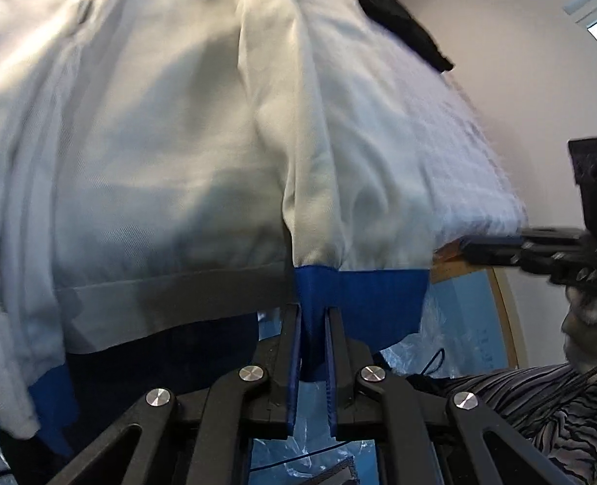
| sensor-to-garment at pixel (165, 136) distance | 14.2 centimetres |
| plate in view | no |
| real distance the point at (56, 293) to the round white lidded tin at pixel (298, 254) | no round white lidded tin in view |
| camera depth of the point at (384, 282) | 15.6 centimetres |
